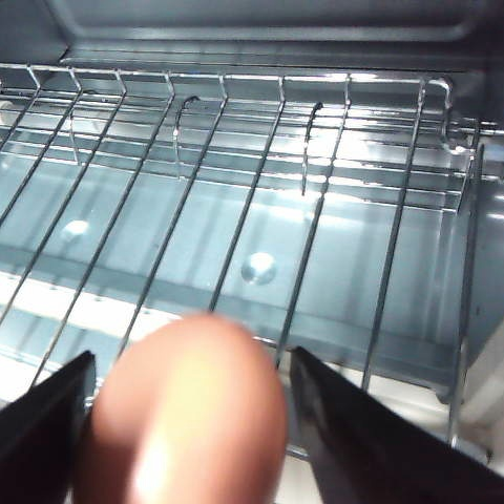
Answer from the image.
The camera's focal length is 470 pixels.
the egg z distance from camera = 3.8 inches
